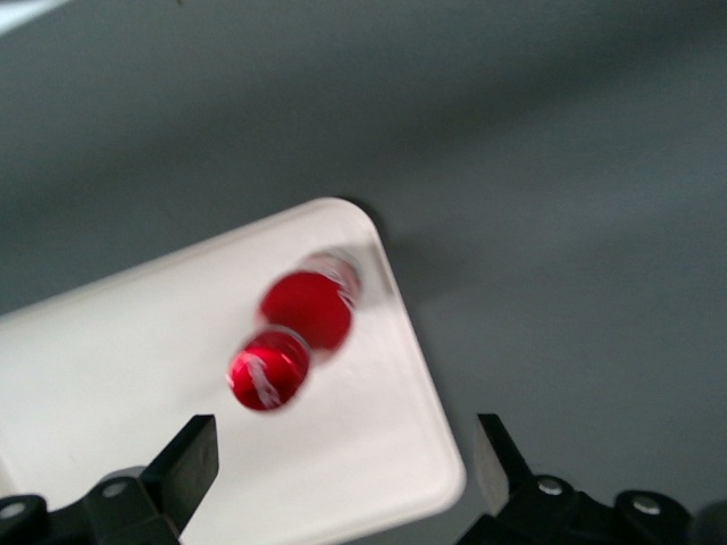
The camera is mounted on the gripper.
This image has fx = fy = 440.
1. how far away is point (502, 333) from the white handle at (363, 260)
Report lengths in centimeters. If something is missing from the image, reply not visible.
not visible
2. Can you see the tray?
yes
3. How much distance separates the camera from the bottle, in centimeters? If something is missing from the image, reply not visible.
20.3 cm
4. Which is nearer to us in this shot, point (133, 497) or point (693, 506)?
point (133, 497)
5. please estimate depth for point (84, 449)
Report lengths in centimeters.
35.5 cm
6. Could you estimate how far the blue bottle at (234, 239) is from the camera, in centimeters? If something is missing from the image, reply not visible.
not visible
